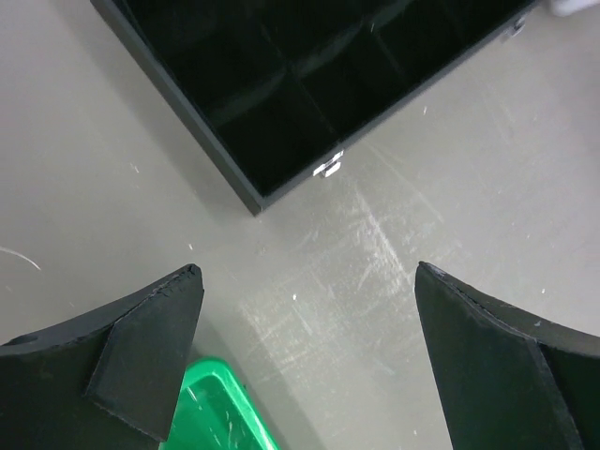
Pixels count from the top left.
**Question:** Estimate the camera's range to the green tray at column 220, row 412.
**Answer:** 329 millimetres.

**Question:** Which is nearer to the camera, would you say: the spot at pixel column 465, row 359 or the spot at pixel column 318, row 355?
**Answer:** The spot at pixel column 465, row 359.

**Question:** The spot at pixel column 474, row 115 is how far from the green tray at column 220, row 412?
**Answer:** 399 millimetres.

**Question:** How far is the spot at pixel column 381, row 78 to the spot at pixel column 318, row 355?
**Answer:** 270 millimetres.

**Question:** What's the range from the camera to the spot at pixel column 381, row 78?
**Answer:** 343 millimetres.

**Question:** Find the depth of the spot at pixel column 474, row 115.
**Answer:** 401 millimetres.

